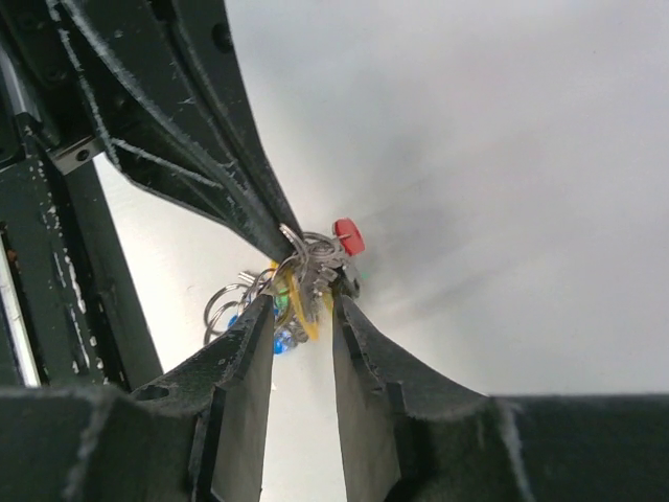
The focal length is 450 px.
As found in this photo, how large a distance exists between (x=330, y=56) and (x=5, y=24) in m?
0.282

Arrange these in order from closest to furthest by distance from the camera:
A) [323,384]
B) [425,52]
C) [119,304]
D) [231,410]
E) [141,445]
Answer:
[141,445] < [231,410] < [323,384] < [119,304] < [425,52]

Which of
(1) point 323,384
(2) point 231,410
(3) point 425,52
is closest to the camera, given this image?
(2) point 231,410

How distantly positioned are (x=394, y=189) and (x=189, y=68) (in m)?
0.228

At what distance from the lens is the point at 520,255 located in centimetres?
34.0

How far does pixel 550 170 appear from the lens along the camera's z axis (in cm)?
35.3

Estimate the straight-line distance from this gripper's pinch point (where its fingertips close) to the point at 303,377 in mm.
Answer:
188

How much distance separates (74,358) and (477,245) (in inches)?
12.28

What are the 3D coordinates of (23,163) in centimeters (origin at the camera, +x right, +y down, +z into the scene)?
(-25.7, -7.2, 35.3)

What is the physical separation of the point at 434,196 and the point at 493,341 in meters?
0.115

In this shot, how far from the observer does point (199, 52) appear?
0.140 m

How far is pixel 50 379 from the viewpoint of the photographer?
32.0 cm

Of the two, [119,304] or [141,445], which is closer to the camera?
[141,445]

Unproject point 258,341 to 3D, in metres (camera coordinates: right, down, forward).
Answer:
(-0.018, 0.021, 0.103)

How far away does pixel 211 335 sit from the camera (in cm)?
32.8

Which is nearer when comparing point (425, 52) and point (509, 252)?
point (509, 252)

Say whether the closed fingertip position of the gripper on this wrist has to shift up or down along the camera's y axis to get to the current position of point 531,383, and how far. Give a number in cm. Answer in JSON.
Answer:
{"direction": "down", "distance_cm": 7.5}

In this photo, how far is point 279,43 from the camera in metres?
0.377

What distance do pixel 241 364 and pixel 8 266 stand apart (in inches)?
13.61

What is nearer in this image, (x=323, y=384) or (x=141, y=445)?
(x=141, y=445)

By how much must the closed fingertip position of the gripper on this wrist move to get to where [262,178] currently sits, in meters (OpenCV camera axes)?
(-0.015, -0.043, 0.012)

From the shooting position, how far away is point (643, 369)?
12.72 inches

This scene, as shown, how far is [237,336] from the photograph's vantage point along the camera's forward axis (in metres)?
0.102

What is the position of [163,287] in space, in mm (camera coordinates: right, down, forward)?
(-131, 27, 335)

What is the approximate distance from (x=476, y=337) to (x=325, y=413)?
120 millimetres

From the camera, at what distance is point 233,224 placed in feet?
0.577

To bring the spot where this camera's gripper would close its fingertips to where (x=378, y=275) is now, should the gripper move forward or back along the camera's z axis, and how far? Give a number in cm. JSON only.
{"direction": "forward", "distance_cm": 18.8}
